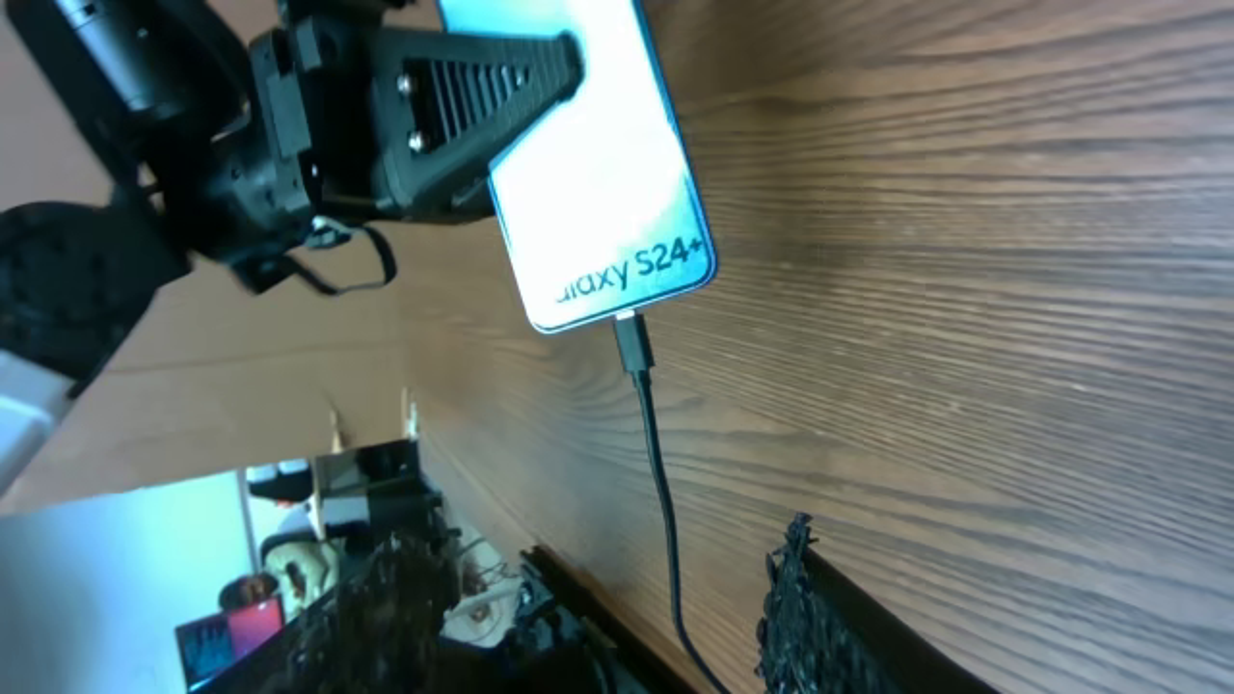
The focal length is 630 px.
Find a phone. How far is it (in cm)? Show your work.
Pixel: (610, 249)
Endpoints: (491, 168), (673, 115)
Size in the image = √((673 - 491)² + (168 - 115)²) = 190 px
Real size ≈ 7.1 cm
Depth = focal length · real size / size in the image = 630 · 7.1 / 190 = 23.5 cm
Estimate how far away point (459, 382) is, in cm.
73.0
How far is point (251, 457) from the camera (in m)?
0.81
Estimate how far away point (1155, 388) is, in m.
0.18
